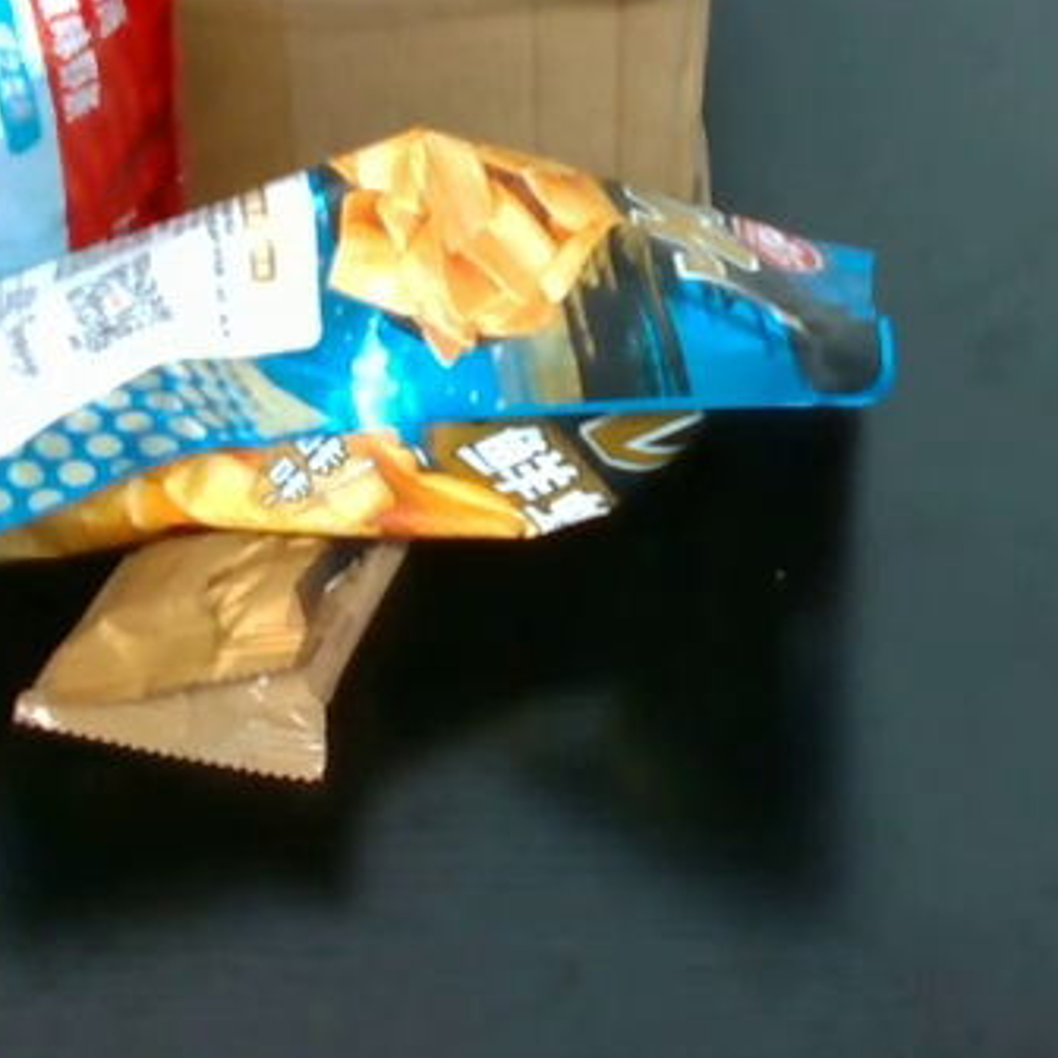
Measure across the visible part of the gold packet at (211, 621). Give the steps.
Physical size ≈ 4.4 cm
Edges: (183, 757), (231, 532)
Size in pixels = √((231 − 183)² + (757 − 532)²) = 230 px
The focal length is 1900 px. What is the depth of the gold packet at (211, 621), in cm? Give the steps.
Depth = focal length × physical size / size in pixels = 1900 × 4.4 / 230 = 36.3 cm
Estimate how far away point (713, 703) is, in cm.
37.9
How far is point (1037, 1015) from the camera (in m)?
0.329
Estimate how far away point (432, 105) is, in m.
0.431
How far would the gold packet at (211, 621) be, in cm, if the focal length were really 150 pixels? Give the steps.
Depth = focal length × physical size / size in pixels = 150 × 4.4 / 230 = 2.9 cm
